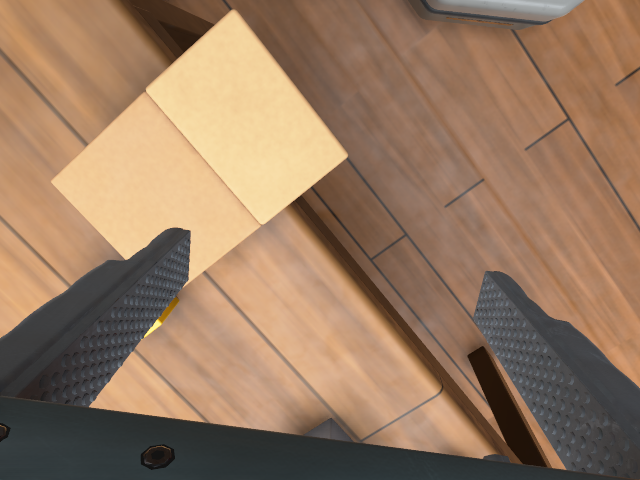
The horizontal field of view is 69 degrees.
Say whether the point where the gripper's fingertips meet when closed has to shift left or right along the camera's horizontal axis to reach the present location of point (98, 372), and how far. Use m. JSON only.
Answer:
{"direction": "left", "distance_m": 0.067}

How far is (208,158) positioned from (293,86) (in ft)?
0.246

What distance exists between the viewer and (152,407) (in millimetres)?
514

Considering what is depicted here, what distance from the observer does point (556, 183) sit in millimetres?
1185

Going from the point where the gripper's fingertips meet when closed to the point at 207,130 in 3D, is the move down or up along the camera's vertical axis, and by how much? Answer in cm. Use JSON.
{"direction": "up", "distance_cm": 8.9}

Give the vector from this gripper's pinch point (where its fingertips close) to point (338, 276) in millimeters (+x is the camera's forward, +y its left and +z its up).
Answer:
(247, -11, -20)

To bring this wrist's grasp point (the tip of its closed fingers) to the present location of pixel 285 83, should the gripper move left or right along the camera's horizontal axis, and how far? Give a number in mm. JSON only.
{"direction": "left", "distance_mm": 29}

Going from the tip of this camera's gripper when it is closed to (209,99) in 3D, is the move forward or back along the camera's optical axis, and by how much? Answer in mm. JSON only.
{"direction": "forward", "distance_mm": 102}

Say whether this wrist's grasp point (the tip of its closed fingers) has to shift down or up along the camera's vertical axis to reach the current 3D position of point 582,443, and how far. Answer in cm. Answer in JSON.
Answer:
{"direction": "down", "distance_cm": 3.7}

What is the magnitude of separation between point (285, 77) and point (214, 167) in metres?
0.077

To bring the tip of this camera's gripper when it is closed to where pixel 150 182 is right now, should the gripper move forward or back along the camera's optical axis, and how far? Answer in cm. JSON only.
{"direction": "forward", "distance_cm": 12.4}

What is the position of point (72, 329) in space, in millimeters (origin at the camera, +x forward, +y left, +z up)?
(116, 61, -22)

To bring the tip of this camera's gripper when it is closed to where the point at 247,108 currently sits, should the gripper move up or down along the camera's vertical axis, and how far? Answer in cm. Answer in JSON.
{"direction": "up", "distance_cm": 10.3}

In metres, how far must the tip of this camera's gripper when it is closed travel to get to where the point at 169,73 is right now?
0.189

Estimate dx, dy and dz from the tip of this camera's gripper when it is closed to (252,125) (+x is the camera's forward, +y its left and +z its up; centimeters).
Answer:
(10.7, 5.2, 9.2)

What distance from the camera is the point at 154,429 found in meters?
0.072

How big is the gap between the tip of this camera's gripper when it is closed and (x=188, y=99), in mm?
176

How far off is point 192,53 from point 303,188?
11.3 centimetres

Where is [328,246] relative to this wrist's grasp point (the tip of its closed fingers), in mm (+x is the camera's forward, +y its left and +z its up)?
(252, -2, 9)

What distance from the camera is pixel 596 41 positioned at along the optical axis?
1.079 meters
